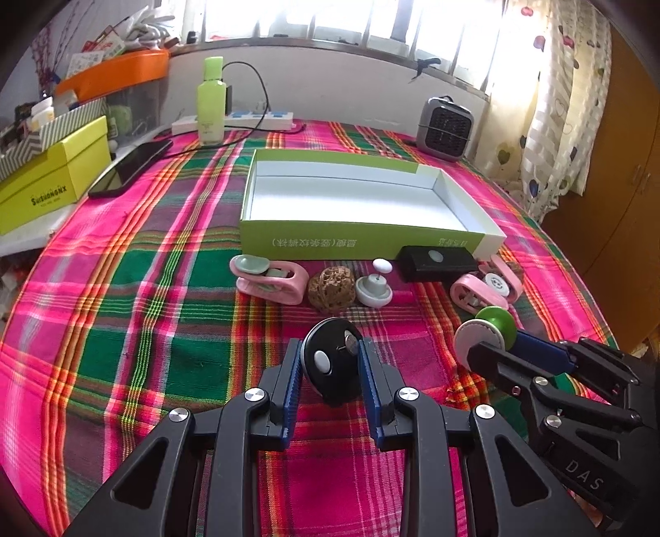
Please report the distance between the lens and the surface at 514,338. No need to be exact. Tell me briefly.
Maybe 12 centimetres.
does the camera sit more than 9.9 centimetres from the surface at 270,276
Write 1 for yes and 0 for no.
1
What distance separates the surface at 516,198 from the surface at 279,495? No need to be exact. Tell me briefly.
89 centimetres or so.
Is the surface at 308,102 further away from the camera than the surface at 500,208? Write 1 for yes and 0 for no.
1
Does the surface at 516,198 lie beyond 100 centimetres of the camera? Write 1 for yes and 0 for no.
0
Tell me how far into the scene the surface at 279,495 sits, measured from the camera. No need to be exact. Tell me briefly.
Roughly 8 centimetres.
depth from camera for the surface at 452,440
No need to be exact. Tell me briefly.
Roughly 6 centimetres.
